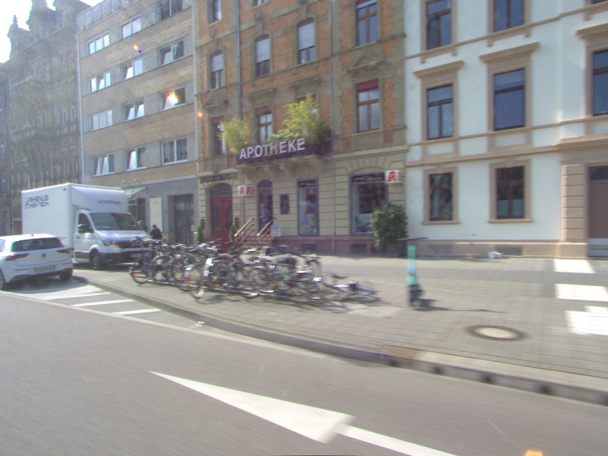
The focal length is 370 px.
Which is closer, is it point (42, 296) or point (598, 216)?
point (42, 296)

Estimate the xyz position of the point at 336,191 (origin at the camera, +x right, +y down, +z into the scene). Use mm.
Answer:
(1560, -1687, 17806)

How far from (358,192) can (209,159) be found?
360 inches

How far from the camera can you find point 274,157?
18665 millimetres

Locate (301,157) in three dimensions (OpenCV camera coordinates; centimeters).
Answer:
(-9, -319, 1769)

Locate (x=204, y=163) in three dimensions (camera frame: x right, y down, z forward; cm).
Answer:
(-596, -374, 2267)

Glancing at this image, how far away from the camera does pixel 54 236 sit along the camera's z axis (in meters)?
15.3

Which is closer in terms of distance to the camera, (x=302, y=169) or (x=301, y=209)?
(x=302, y=169)

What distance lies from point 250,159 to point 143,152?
10.0 meters

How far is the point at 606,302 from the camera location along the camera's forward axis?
22.6 feet

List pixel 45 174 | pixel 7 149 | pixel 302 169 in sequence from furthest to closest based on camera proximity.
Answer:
pixel 7 149
pixel 45 174
pixel 302 169

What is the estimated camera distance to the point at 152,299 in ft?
26.4

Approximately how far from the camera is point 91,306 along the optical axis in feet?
26.9

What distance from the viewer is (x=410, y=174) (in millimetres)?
15917

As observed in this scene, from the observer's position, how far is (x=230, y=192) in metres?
20.9

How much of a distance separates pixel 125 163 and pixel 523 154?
26771 mm

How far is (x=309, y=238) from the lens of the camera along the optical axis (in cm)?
1869

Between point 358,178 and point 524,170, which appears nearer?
point 524,170

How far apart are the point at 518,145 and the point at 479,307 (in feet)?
31.1

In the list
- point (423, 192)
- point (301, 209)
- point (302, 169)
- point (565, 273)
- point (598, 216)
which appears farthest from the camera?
point (301, 209)

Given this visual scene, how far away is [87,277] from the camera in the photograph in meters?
11.5

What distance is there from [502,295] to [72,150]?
3431cm

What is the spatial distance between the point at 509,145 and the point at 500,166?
805 mm
